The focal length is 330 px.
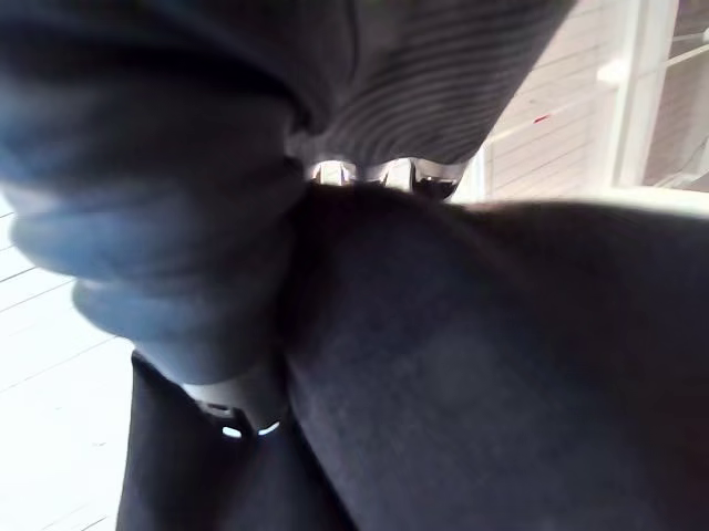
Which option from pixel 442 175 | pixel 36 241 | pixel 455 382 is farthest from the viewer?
pixel 442 175

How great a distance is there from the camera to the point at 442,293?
72 mm

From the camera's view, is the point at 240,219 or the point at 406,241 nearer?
the point at 240,219

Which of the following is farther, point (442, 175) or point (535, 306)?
point (442, 175)

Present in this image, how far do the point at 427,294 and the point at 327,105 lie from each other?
1.69 inches

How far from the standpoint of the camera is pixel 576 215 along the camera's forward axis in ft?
0.216

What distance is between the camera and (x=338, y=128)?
76 millimetres

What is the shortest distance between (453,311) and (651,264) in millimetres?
36

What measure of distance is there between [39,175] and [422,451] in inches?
2.96

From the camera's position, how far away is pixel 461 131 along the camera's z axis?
82mm

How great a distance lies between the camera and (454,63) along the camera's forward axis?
0.060 m

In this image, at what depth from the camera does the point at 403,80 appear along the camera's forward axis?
0.065 metres

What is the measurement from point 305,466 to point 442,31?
0.306ft

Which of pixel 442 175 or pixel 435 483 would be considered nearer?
pixel 435 483

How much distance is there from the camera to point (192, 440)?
0.268 feet

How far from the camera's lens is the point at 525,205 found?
0.236 ft

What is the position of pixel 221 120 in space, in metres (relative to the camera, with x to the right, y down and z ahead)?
(-0.018, -0.023, 0.048)

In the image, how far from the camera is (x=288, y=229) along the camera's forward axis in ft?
0.235

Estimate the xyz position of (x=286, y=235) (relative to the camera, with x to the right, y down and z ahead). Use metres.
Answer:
(-0.013, -0.009, 0.070)

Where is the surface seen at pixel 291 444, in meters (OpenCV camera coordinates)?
(-0.014, 0.041, 0.084)

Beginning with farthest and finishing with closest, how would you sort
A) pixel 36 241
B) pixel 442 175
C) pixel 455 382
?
pixel 442 175 > pixel 455 382 > pixel 36 241

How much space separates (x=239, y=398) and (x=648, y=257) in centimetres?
8.8

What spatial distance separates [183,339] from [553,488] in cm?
7.1
